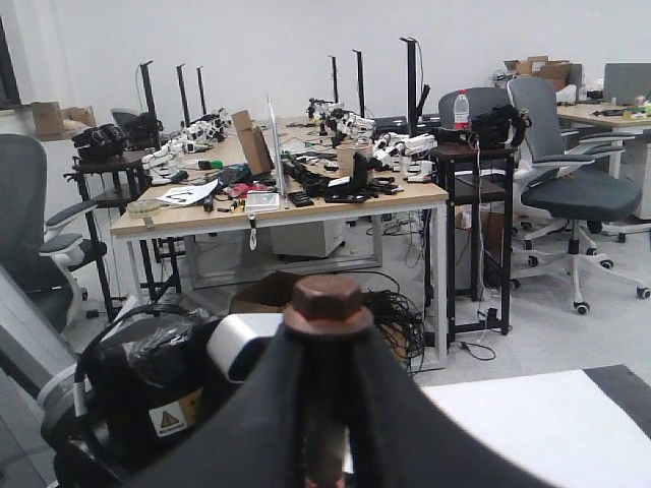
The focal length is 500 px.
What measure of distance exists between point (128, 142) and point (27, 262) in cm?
127.6

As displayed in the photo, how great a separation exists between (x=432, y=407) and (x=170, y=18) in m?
4.592

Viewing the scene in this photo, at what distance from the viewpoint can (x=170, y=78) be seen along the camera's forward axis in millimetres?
4264

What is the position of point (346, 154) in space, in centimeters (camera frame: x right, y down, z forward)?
(7.8, -27.2, 201.3)

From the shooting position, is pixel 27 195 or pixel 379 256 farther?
pixel 379 256

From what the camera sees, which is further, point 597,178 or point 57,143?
point 57,143

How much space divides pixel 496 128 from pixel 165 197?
4.473ft

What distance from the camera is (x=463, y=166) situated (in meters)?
2.246

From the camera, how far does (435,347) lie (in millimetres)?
2099

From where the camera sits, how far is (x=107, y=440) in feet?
0.895

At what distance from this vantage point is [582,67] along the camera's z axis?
4238mm

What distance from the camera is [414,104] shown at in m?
2.079

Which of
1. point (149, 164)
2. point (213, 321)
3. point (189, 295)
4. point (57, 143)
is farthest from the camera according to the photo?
point (57, 143)

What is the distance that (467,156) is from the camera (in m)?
1.978

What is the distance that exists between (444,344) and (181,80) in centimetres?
318.2

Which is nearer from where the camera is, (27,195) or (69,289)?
(27,195)

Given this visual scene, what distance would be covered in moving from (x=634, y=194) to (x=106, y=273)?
2700 mm

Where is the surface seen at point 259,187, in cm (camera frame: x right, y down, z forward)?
(-27.7, -14.0, 205.6)

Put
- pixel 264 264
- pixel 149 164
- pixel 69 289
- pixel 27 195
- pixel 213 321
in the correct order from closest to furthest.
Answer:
pixel 213 321 → pixel 27 195 → pixel 69 289 → pixel 149 164 → pixel 264 264

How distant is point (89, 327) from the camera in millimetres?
2577

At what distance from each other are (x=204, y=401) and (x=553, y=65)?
4755 millimetres

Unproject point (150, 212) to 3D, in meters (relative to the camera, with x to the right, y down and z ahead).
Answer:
(-0.652, -0.031, 1.844)

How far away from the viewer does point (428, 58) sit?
4.450 m
